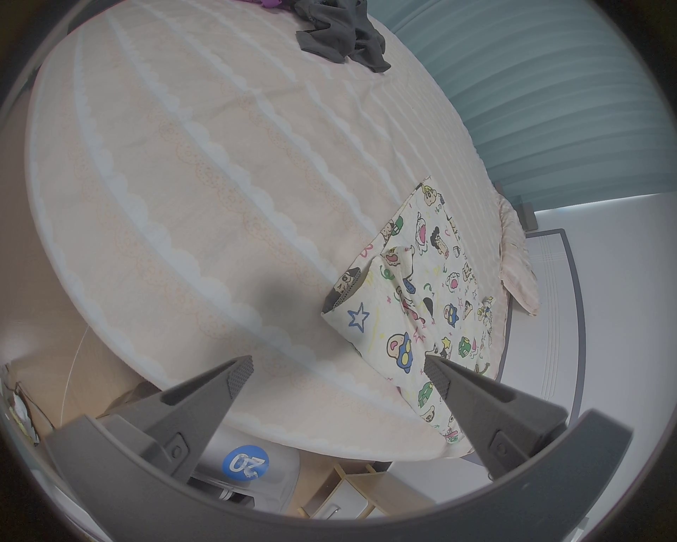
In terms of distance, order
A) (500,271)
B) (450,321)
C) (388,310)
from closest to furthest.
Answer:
(388,310), (450,321), (500,271)

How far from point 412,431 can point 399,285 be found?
0.855 ft

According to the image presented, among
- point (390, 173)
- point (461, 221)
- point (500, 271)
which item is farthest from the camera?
point (500, 271)

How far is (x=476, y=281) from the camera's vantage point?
425 millimetres

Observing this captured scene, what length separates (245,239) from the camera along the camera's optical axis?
0.130 m

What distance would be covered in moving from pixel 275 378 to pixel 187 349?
0.235ft

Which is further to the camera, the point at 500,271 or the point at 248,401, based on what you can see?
the point at 500,271

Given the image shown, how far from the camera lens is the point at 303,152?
16.4 centimetres

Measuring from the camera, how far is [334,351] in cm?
16.5

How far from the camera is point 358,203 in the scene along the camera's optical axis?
0.655 ft

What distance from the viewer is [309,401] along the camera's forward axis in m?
0.146

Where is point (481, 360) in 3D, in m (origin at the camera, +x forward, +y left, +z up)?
(0.398, -0.404, -0.249)

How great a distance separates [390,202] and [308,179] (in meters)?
0.119

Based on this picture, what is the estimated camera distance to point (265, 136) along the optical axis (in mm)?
142

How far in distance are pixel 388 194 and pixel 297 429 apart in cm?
29.0

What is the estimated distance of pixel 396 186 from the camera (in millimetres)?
243

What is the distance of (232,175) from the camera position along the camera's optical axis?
0.125 metres

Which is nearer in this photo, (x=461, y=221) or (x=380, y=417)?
(x=380, y=417)

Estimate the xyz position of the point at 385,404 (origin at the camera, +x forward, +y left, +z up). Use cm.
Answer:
(19.9, -6.2, -17.2)

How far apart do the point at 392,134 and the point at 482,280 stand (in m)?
0.470

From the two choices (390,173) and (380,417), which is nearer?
(380,417)

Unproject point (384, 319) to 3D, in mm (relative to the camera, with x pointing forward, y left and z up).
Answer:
(181, -48, -49)
